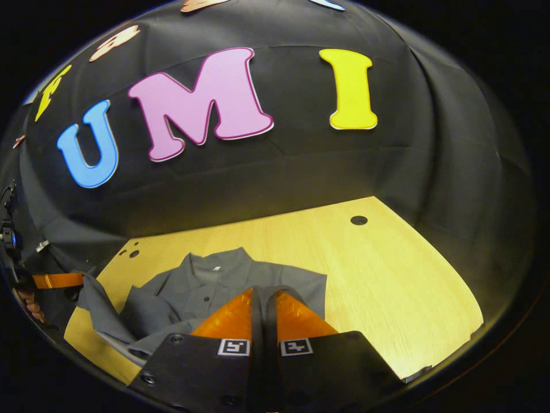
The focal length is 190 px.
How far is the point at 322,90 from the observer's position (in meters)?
0.38

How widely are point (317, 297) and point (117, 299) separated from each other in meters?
0.55

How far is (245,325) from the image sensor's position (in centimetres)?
8.5

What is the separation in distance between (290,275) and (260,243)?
0.17 m

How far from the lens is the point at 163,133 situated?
1.284ft

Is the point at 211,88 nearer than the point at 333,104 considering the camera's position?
Yes

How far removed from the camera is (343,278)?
327 mm

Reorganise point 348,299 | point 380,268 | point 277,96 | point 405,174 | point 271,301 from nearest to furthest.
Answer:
point 271,301 → point 348,299 → point 380,268 → point 277,96 → point 405,174

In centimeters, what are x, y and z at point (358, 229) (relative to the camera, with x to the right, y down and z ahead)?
(22.8, 7.0, 46.2)

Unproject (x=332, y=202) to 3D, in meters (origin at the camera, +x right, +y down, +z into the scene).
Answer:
(0.203, -0.015, 0.625)

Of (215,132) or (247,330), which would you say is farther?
(215,132)

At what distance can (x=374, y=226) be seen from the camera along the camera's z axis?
1.482 ft

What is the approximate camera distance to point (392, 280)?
0.922 feet

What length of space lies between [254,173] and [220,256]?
28.4cm

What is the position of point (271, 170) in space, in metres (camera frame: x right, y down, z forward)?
(-0.010, -0.118, 0.518)

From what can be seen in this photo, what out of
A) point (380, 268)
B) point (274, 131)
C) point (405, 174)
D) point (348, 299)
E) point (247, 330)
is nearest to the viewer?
point (247, 330)

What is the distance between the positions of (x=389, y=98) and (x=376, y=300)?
0.60 m

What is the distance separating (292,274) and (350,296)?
13.5 centimetres

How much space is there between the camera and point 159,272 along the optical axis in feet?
1.45

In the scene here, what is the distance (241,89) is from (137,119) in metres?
0.30

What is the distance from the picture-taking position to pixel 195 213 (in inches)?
23.27

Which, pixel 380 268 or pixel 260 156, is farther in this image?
pixel 260 156

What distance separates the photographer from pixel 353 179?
0.57m
